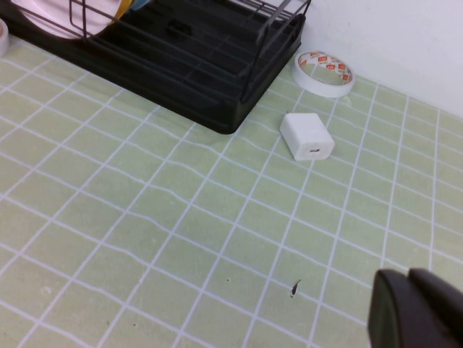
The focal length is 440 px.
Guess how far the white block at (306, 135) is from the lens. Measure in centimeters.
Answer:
approximately 50.0 cm
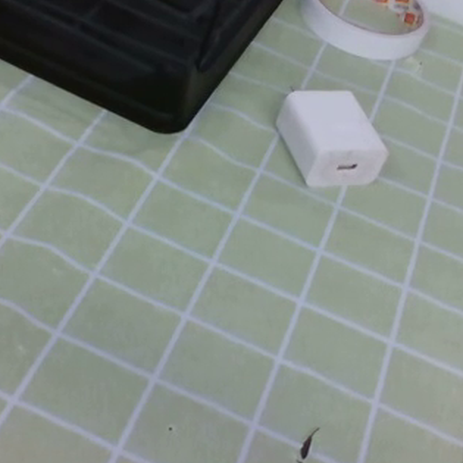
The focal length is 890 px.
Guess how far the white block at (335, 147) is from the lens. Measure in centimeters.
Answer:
approximately 49.5 cm
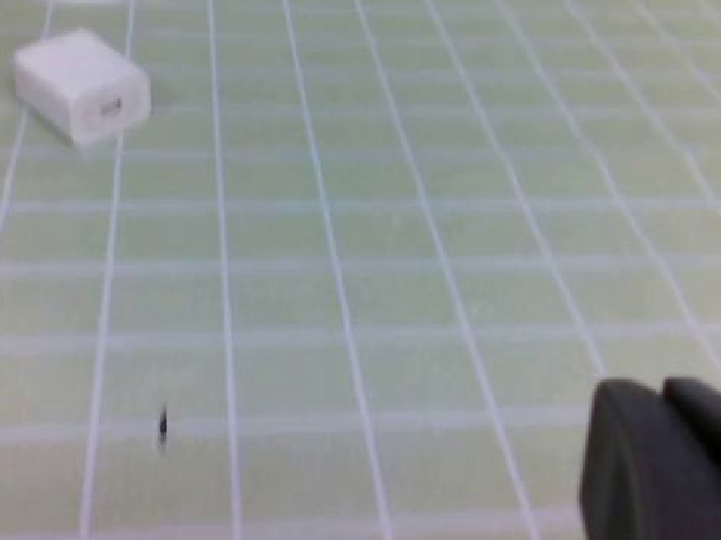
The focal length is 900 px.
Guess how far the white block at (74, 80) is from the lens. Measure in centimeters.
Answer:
approximately 43.7 cm
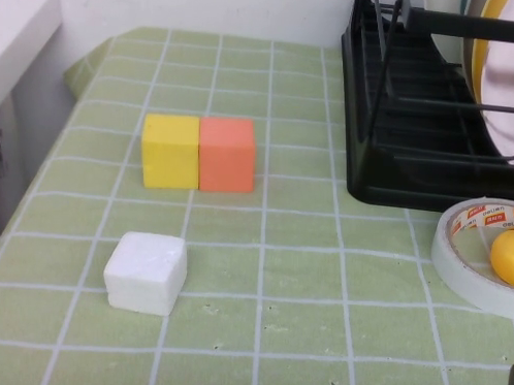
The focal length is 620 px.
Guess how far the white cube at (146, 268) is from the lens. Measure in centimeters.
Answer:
approximately 29.2 cm
